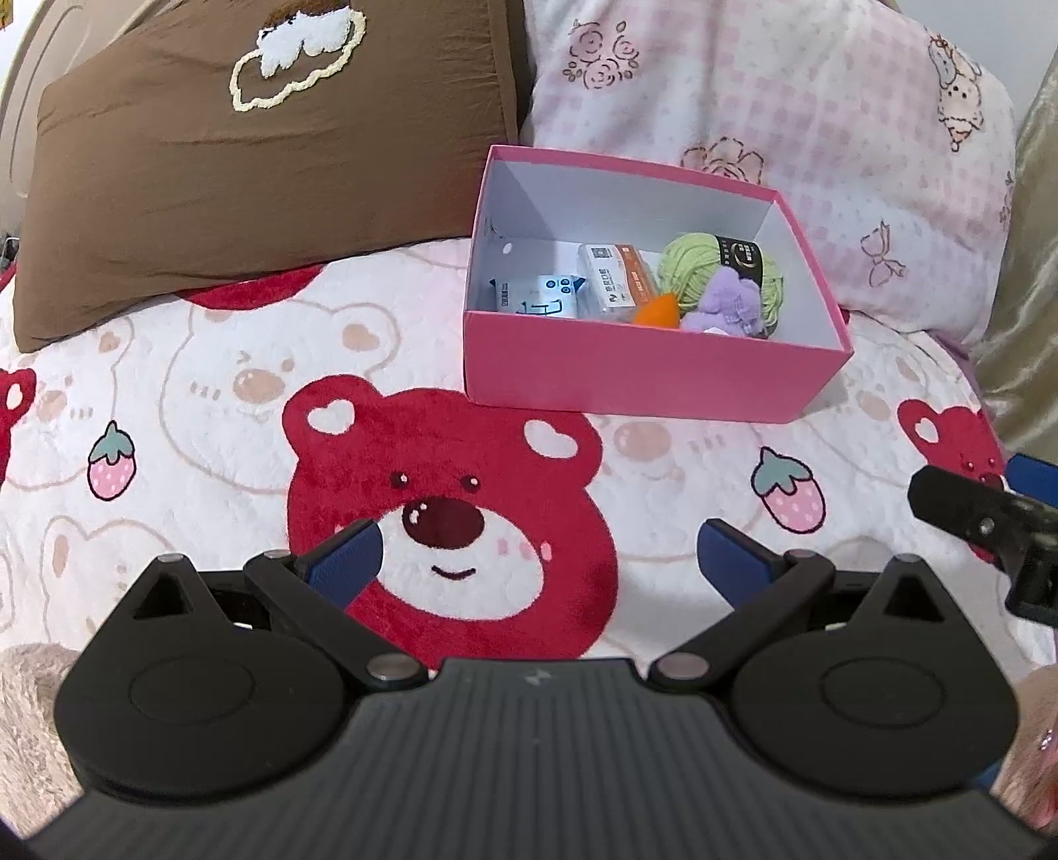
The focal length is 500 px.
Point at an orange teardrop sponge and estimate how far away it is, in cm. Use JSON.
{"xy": [659, 311], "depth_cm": 38.5}
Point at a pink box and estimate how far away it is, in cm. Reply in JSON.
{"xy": [545, 201], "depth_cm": 44.4}
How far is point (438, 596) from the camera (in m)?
0.29
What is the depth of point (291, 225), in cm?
40.2
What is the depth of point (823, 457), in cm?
38.3
